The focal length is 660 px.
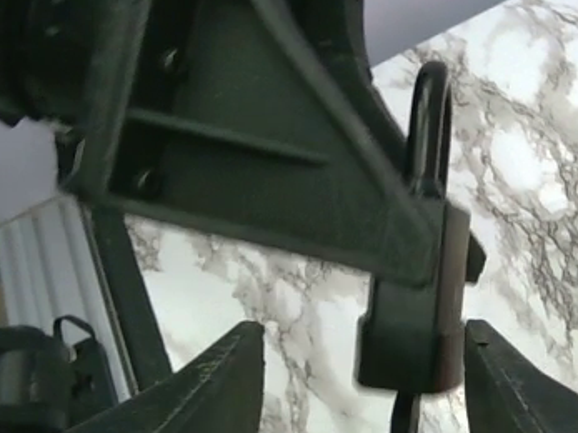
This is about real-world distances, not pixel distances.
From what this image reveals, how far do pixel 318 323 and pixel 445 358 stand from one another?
1.408 feet

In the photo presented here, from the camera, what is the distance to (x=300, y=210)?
157 mm

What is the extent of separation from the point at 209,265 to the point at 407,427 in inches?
18.13

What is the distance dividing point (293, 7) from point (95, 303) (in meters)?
0.466

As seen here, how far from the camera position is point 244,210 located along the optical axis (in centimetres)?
16.2

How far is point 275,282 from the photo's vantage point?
576mm

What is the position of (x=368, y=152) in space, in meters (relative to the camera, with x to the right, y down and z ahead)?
(0.019, -0.015, 0.153)

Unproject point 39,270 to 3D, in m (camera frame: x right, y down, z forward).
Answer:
(-0.240, 0.053, 0.674)

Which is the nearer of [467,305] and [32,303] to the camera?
[467,305]

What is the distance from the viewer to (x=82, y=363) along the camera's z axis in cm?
58.3

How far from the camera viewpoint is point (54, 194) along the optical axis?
73.0 centimetres

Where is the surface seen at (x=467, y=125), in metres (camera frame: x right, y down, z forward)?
(0.169, -0.087, 0.610)

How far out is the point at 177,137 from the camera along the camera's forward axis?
168 mm

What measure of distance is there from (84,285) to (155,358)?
12.0 centimetres

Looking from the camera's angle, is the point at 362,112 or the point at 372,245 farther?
the point at 362,112

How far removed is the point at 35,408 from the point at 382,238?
13.77 inches

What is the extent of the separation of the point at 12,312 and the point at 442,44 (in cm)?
50.1

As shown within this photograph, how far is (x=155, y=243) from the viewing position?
64.6cm

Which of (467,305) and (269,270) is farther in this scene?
(269,270)

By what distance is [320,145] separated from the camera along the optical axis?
15.7 cm

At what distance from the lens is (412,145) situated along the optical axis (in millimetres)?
163

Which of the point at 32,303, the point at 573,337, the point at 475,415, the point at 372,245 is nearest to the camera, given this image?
the point at 475,415

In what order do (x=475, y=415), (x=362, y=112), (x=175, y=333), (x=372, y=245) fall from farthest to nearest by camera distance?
(x=175, y=333) > (x=362, y=112) > (x=372, y=245) > (x=475, y=415)
